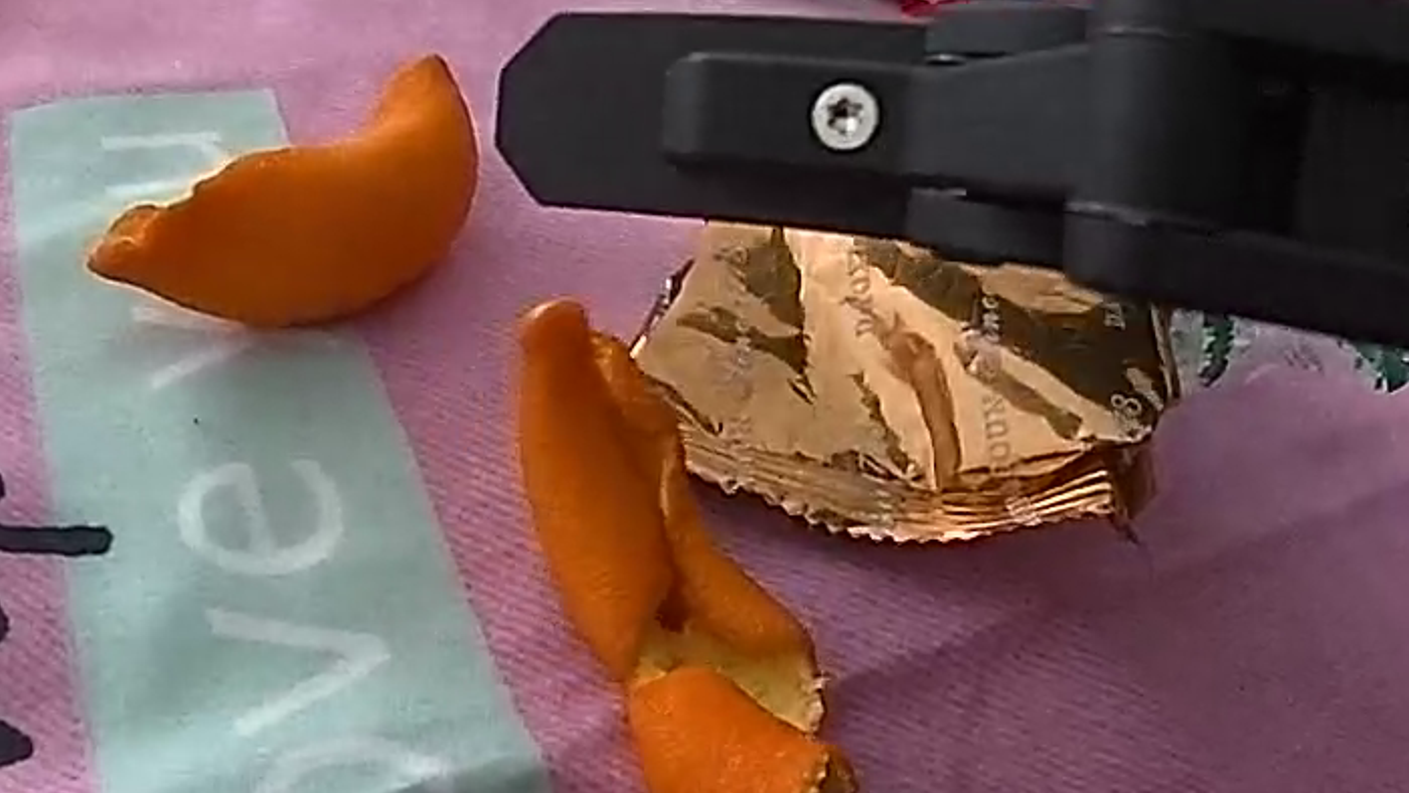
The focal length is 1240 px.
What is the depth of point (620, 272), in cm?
18.5
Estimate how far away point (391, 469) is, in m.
0.150
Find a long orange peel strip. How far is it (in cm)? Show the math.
Position in the image: (713, 661)
Endpoints: (605, 672), (769, 596)
Apparent span = √((769 - 605)² + (672 - 596)²) = 181 px
True span ≈ 2.1 cm
Depth = focal length · true span / apparent span = 1240 · 2.1 / 181 = 14.4 cm
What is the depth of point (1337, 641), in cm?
18.3
